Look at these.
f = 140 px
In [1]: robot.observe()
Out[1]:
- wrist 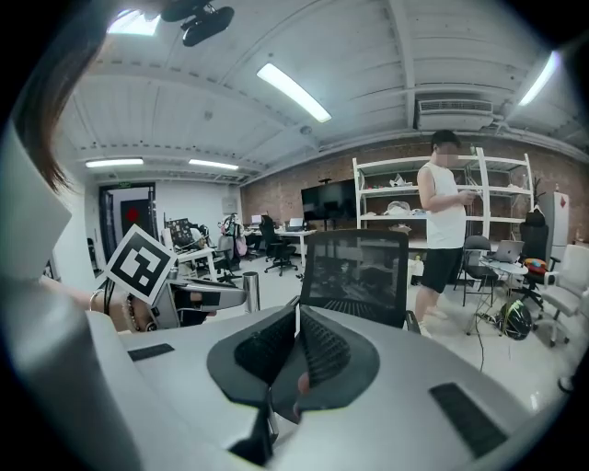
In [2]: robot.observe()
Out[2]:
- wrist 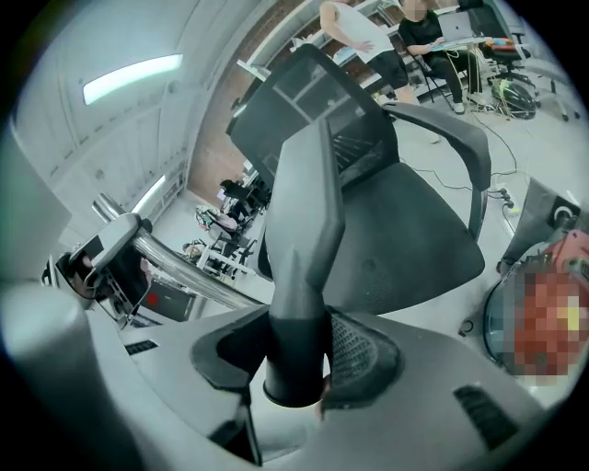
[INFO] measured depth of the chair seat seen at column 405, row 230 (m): 0.31
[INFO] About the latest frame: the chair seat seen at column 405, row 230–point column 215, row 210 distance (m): 2.51
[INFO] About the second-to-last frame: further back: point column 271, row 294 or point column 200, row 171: point column 200, row 171
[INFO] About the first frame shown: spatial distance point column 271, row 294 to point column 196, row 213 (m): 4.52
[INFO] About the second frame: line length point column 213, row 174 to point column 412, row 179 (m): 4.84
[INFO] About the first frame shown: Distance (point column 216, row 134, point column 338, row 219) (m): 3.28
